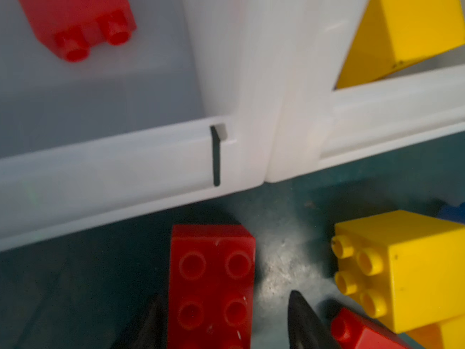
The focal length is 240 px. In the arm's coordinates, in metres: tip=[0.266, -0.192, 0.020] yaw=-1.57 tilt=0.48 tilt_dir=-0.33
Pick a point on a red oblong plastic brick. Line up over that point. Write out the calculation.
Red oblong plastic brick: pixel (212, 251)
Spot straight below the gripper: (221, 298)
Error right in the image ≈ -0.005 m
Error up in the image ≈ 0.020 m
Image right, in the arm's axes = (cos(yaw), sin(yaw)) = (cos(-1.57), sin(-1.57)) = (0.001, -1.000)
Image up, in the arm's axes = (-sin(yaw), cos(yaw)) = (1.000, 0.001)
Move = error right × image right + error up × image up = -0.005 × (0.001, -1.000) + 0.020 × (1.000, 0.001) = (0.020, 0.005) m
New position = tip + move = (0.266, -0.192) + (0.020, 0.005) = (0.286, -0.187) m
Length of the move = √(0.020² + 0.005²) = 0.021 m
Lined up before the move (within 0.02 m)? 0.021 ≥ 0.02, so no
